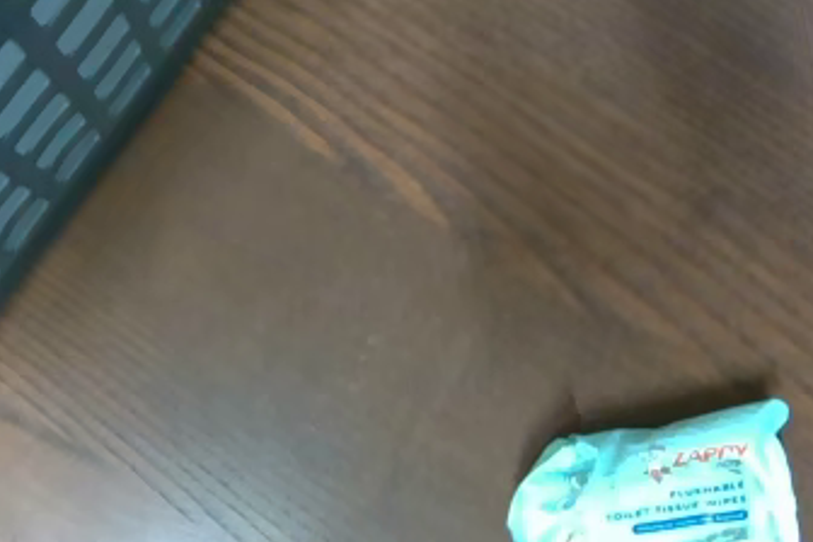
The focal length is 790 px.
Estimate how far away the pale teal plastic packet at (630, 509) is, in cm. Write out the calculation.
Actual size ≈ 12.0 cm
Endpoints: (509, 524), (792, 491)
Size in the image = √((792 - 509)² + (524 - 491)²) = 285 px
Depth = focal length · actual size / size in the image = 790 · 12.0 / 285 = 33.3 cm
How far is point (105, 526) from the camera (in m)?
0.373
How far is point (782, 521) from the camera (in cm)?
33.2
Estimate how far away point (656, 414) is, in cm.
36.3
